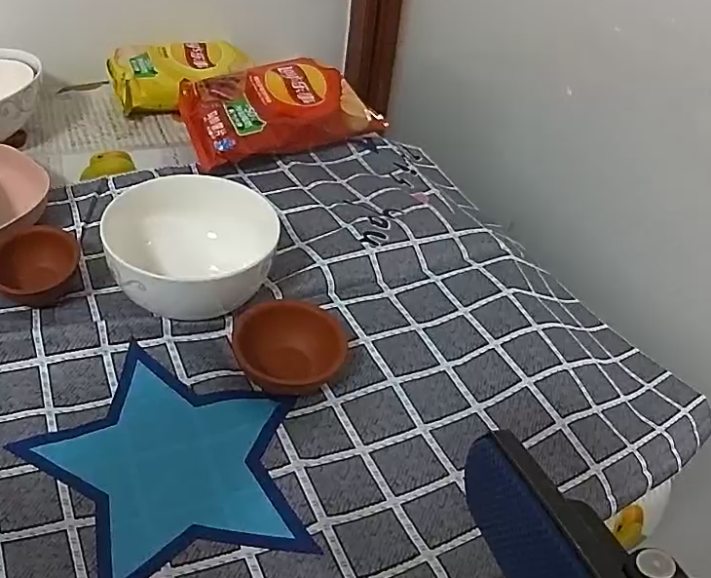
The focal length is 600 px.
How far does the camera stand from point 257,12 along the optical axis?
0.73m

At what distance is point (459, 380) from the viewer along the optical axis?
0.40 meters

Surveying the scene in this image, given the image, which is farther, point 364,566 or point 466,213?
point 466,213

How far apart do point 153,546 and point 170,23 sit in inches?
25.02

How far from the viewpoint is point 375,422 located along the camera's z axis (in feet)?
1.20

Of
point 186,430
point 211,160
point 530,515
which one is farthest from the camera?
point 211,160

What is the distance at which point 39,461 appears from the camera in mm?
292

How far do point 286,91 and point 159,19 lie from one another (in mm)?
244

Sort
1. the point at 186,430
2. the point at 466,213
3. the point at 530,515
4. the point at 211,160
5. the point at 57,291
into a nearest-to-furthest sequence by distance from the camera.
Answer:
the point at 530,515 → the point at 186,430 → the point at 57,291 → the point at 211,160 → the point at 466,213

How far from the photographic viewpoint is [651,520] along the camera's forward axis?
368 millimetres

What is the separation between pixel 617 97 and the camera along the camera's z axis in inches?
19.91

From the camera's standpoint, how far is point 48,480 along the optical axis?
0.29 meters

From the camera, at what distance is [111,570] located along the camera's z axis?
0.26m

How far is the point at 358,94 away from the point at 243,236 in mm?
499

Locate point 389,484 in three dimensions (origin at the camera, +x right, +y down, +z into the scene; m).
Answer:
(0.023, 0.111, 0.332)

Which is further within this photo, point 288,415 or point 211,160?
point 211,160

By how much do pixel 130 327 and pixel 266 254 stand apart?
0.10m

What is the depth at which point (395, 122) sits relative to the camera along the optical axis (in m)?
0.85

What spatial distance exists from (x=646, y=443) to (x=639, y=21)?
1.133ft

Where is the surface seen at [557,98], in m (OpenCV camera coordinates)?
(0.216, -0.188, 0.575)

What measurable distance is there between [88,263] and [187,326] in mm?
103

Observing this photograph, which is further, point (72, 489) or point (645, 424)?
point (645, 424)

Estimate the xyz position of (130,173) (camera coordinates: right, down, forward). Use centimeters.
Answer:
(-20.4, -10.6, 51.3)
